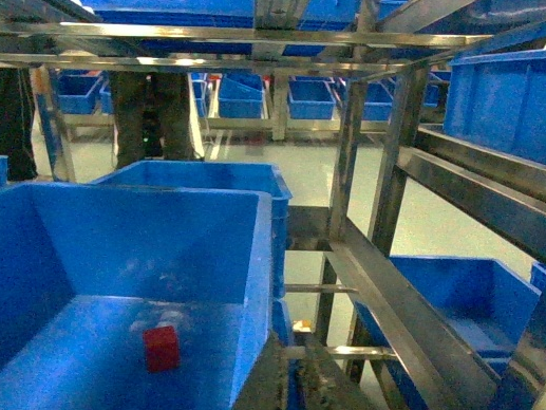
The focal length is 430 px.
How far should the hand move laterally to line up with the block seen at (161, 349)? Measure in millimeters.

117 mm to the left

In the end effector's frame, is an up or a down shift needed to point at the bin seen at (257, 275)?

down

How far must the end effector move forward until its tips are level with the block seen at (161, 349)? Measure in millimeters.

approximately 276 mm

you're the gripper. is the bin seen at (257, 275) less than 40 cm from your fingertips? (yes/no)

yes

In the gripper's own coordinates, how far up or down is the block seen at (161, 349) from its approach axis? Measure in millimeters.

259 mm down

